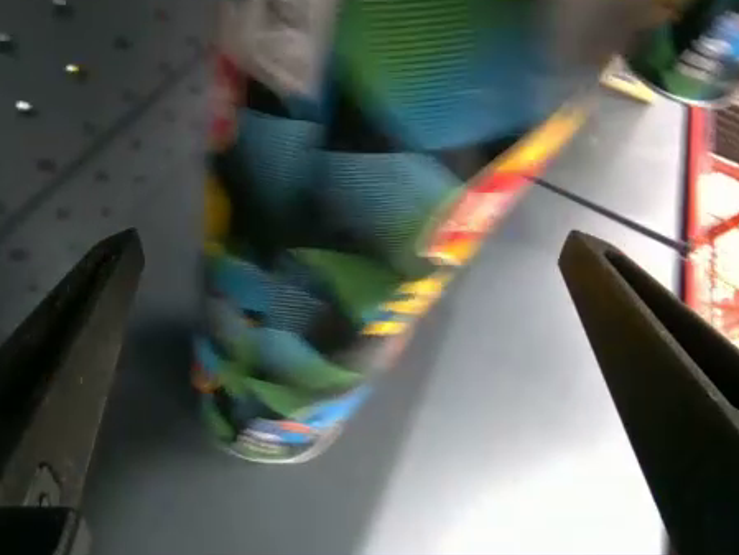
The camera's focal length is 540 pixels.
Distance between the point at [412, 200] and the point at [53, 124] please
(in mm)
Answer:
157 mm.
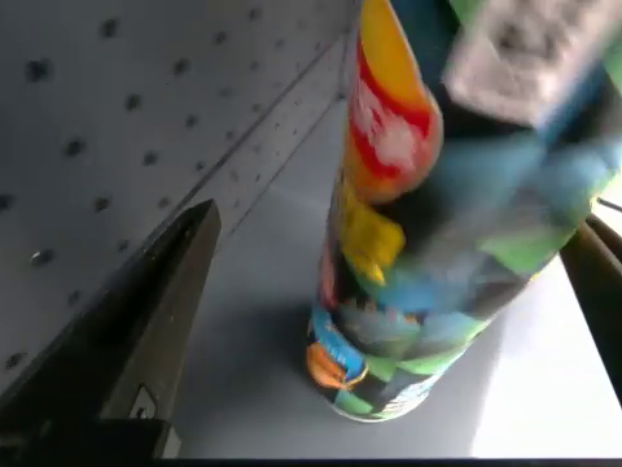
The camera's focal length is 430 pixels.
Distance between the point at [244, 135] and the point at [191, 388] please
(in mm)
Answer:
129 mm.
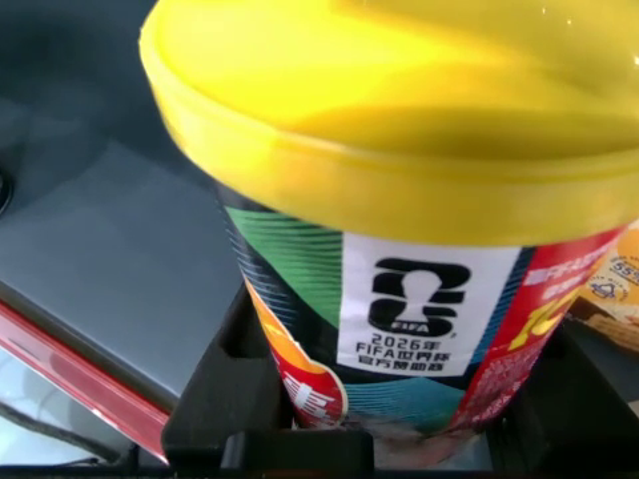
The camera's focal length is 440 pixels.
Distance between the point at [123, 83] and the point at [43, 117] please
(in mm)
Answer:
62 mm.
